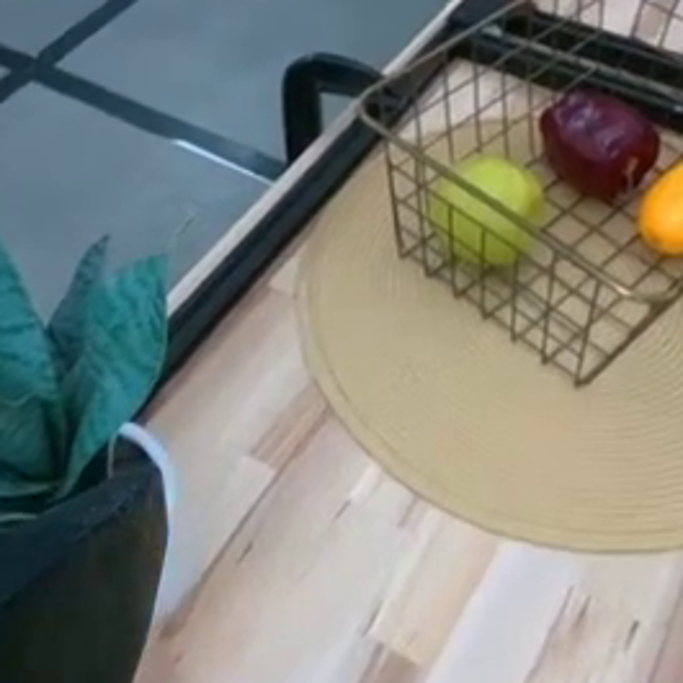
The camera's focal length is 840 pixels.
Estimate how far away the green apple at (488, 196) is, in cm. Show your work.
Real span ≈ 7.0 cm
Edge pixels: (467, 261), (501, 158)
Apparent span = √((501 − 467)² + (261 − 158)²) = 108 px
Depth = focal length × real span ÷ apparent span = 840 × 7.0 ÷ 108 = 54.4 cm
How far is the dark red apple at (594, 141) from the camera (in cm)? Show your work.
Real span ≈ 8.3 cm
Edge pixels: (548, 110), (644, 175)
Apparent span = √((644 − 548)² + (175 − 110)²) = 116 px
Depth = focal length × real span ÷ apparent span = 840 × 8.3 ÷ 116 = 60.1 cm
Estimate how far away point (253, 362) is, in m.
0.54
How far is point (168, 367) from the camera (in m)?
0.53
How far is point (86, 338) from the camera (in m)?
0.34
